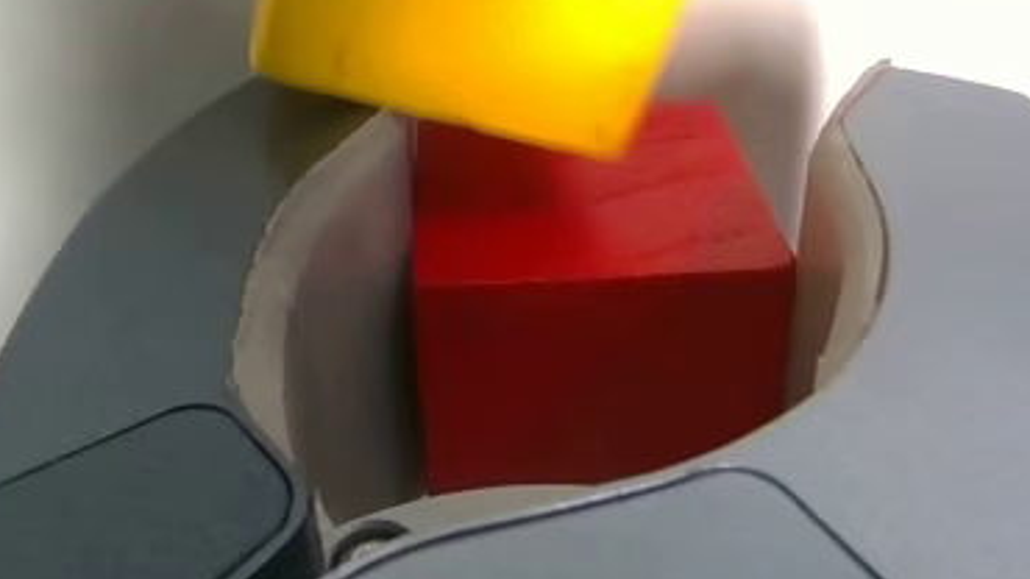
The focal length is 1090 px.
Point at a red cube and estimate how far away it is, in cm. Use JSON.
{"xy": [599, 302], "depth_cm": 11.0}
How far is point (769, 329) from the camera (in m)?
0.111
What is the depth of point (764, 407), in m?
0.115
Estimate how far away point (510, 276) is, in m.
0.110
